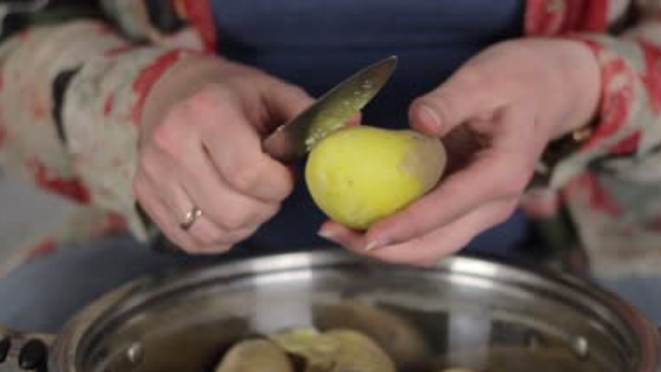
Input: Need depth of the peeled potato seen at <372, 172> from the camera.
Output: 85.5 centimetres
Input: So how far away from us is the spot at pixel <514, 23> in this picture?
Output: 109.5 centimetres
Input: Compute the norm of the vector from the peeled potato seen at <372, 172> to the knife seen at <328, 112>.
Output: 3.8 centimetres
